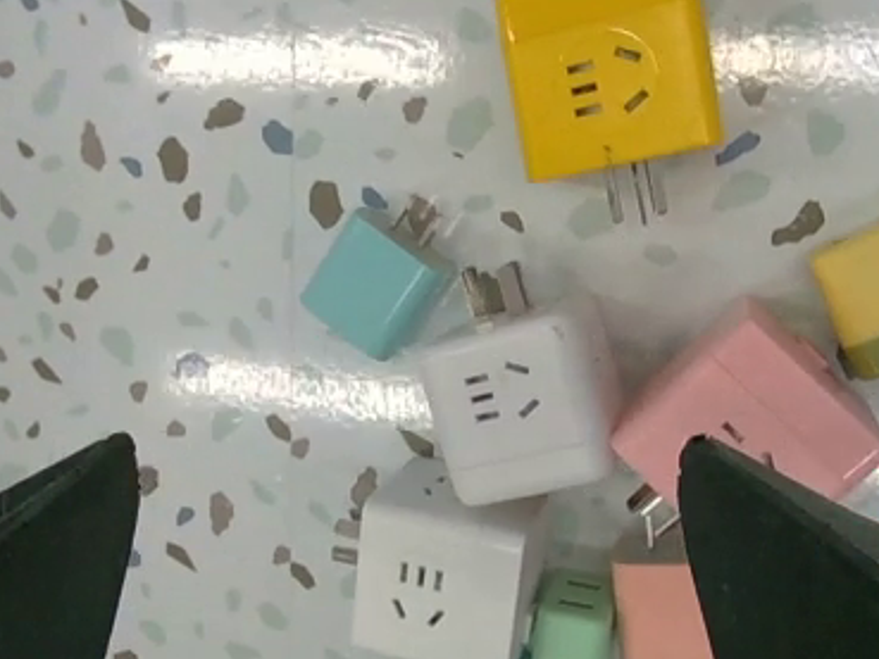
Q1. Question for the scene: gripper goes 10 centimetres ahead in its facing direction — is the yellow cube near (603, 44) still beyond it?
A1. Yes

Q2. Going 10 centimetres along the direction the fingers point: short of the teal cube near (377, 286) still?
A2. Yes

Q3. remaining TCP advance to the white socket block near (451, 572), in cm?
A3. 6.5 centimetres

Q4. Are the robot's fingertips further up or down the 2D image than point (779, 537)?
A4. Up

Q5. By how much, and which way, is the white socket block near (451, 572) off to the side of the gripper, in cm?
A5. Right: 1.4 centimetres

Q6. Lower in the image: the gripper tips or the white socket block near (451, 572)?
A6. The white socket block near (451, 572)

